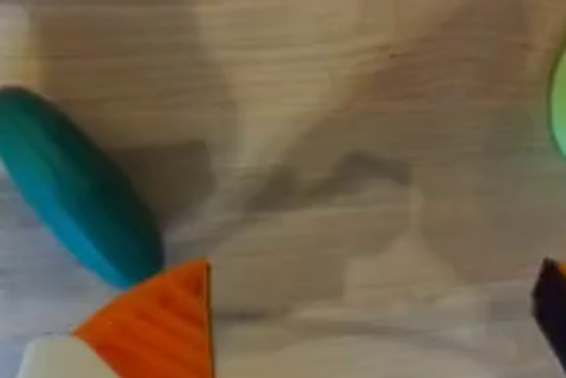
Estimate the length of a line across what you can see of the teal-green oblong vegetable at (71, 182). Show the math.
Real size ≈ 3.3 cm
Edges: (37, 215), (105, 152)
Apparent size = √((105 - 37)² + (215 - 152)²) = 93 px
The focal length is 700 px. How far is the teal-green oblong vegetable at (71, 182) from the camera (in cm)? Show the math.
Depth = focal length · real size / apparent size = 700 · 3.3 / 93 = 24.8 cm
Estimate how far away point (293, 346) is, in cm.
33.1
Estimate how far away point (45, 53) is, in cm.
25.7
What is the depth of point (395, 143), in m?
0.313
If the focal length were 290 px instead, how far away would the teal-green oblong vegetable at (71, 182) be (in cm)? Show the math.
Depth = focal length · real size / apparent size = 290 · 3.3 / 93 = 10.3 cm
